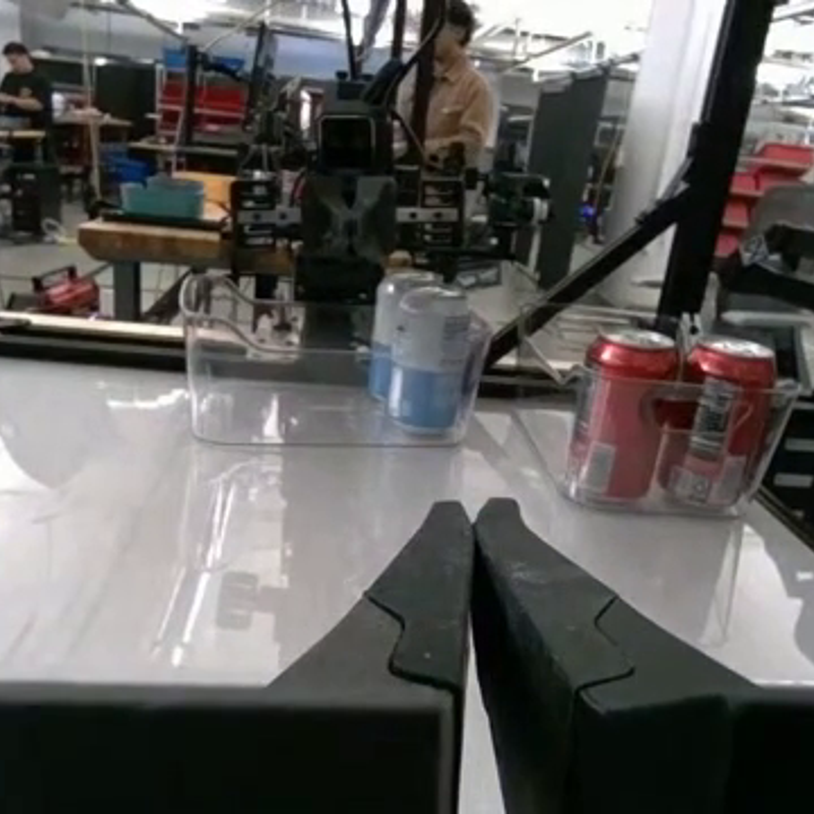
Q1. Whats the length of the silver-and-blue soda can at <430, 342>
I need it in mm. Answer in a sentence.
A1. The real-world length of the silver-and-blue soda can at <430, 342> comes to approximately 130 millimeters.

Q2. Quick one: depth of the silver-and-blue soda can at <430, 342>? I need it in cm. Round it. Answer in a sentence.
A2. The distance between the lens and the silver-and-blue soda can at <430, 342> is 62 centimeters.

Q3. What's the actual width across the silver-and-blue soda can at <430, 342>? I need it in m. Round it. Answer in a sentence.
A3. The silver-and-blue soda can at <430, 342> has a width of 0.06 meters.

